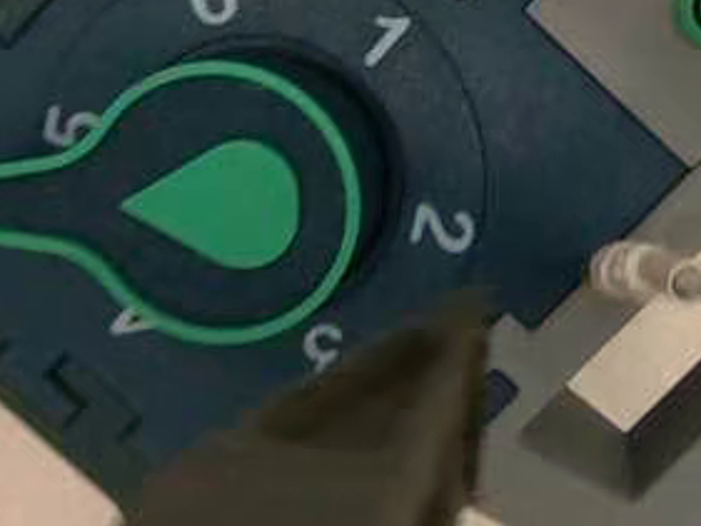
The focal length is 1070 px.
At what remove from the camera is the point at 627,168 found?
0.17 meters

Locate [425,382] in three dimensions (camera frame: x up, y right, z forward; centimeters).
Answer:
(-1.1, 0.8, 10.4)

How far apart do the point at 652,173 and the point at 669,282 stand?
18 millimetres

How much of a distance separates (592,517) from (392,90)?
0.08 meters

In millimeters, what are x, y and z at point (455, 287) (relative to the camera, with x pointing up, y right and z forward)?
(-4, 18, 176)

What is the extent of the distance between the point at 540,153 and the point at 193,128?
0.05 m

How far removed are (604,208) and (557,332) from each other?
2.2 cm

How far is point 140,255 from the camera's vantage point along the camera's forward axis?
164 mm

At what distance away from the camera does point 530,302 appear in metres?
0.17

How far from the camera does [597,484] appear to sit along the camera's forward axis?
17.9cm

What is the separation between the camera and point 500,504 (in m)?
0.18

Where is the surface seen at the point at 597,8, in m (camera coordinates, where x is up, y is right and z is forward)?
(0.040, 0.039, 0.159)

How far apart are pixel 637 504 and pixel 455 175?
2.48 inches

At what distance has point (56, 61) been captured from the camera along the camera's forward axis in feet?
0.59

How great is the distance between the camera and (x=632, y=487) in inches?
7.12

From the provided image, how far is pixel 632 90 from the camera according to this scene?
0.16m

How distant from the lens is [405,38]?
0.549 ft
